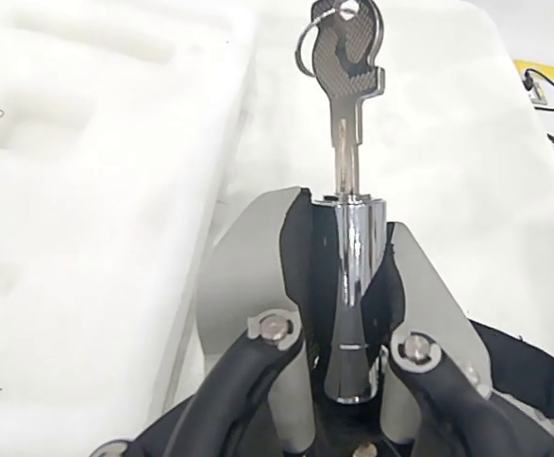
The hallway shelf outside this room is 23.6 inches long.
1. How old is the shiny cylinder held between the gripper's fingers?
Can't tell from the photo
2. From the camera, how far is the shiny metal lock cylinder at (348, 297) in metres?
The shiny metal lock cylinder at (348, 297) lies at roughly 0.104 meters from the camera.
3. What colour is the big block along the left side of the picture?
The big block on the left is white.
4. Can you measure the shiny metal lock cylinder at (348, 297) to the surface at (360, 414) in metres?
Measured in 3D, the distance from the shiny metal lock cylinder at (348, 297) to the surface at (360, 414) is 0.028 meters.
5. Can you estimate how far the point at (344, 55) is from the surface at (444, 194) in metres?
Going straight from the surface at (444, 194) to the point at (344, 55) covers 0.240 meters.
6. how far the surface at (160, 285) from the surface at (75, 217)
(in metres)
A straight line from the surface at (160, 285) to the surface at (75, 217) would be 0.057 meters long.
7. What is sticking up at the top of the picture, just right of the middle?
A key with a ring
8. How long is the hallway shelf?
The hallway shelf is 23.6 inches long.
